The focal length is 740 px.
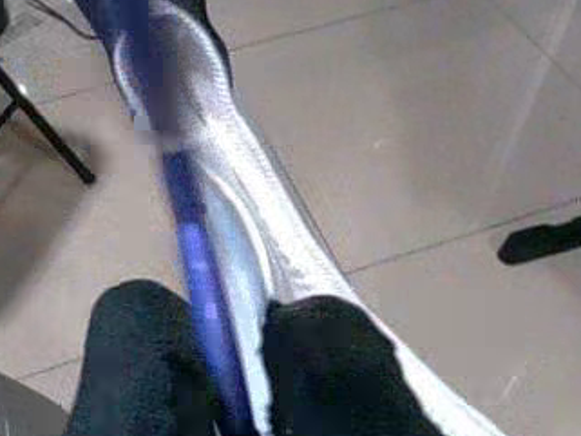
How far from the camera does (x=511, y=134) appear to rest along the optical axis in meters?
1.233

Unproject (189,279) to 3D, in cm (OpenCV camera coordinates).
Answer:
(-1.2, 0.7, 8.7)

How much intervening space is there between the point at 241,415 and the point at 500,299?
988mm

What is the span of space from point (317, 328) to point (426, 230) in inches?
40.53

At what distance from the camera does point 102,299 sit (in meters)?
0.090

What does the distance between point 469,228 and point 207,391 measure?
1055 millimetres

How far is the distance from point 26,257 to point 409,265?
0.571 metres

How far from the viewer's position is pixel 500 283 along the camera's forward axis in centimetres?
103.7

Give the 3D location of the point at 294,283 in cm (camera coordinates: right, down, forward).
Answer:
(0.0, 0.9, 10.4)

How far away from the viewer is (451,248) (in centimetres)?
107.1

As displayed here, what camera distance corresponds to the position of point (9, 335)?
0.985 m

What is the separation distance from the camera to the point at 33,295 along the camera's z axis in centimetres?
103.0

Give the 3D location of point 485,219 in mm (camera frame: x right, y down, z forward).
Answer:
(279, 5, 1108)

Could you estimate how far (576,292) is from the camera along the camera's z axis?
3.393 ft

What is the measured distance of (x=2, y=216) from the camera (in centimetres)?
113.0

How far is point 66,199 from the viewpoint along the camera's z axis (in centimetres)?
115.1
